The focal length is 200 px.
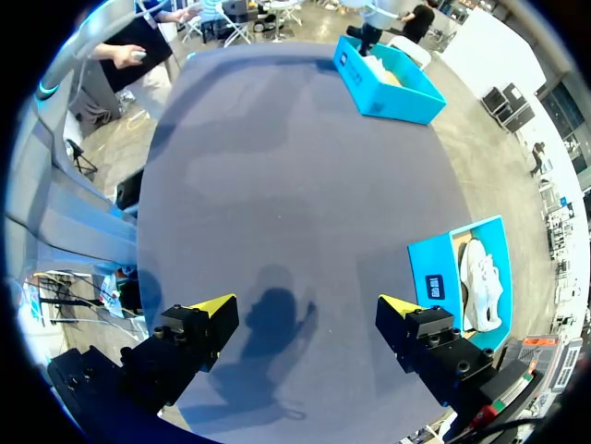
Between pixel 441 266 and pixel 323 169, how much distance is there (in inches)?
13.32

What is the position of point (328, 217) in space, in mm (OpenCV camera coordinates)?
(42, -20, 413)

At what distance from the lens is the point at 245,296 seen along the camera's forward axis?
1.142 feet

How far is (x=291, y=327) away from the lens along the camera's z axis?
13.63 inches

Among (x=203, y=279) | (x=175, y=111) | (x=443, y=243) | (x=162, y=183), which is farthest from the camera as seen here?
(x=175, y=111)

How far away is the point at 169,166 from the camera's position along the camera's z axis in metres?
0.38

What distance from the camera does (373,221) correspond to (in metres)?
0.43

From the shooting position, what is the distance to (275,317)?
0.35m

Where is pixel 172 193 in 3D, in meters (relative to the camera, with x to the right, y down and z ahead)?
(-0.319, -0.079, 0.370)

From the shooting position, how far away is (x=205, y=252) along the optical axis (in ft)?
1.17

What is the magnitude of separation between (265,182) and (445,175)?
56.9 cm

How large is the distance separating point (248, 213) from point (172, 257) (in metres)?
0.20

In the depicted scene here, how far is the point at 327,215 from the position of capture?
0.41 m

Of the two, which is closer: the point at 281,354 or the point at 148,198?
the point at 281,354

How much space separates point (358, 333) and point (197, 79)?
0.94 metres

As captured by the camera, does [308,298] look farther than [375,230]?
No

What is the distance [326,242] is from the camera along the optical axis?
399mm

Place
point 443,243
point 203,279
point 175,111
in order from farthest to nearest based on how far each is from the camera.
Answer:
point 175,111 > point 203,279 > point 443,243

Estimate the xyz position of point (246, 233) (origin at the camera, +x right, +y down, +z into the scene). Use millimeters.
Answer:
(-126, 12, 379)

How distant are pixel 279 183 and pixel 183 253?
0.26 m

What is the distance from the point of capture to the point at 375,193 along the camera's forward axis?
1.467 feet

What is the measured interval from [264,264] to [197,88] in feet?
2.08

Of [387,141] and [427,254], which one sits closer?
[427,254]
